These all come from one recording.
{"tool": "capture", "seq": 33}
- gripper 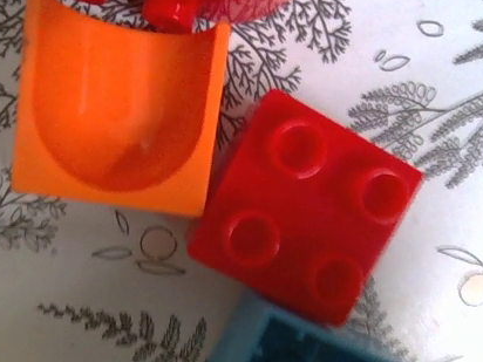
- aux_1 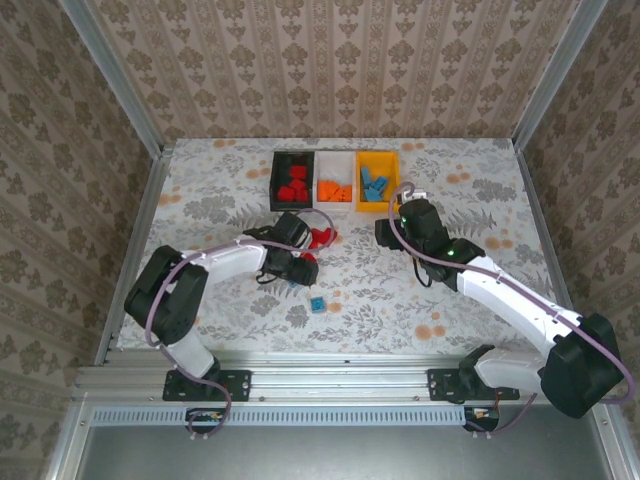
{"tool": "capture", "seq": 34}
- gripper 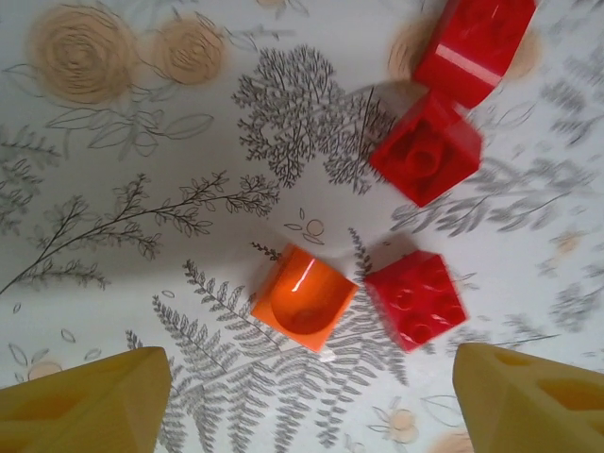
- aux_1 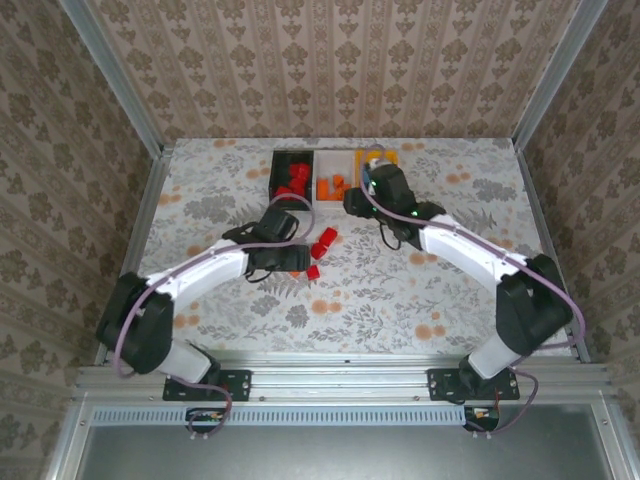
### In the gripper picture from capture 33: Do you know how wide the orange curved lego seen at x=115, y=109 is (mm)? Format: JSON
{"estimate_mm": 32}

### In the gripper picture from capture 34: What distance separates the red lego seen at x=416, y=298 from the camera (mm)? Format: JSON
{"estimate_mm": 149}

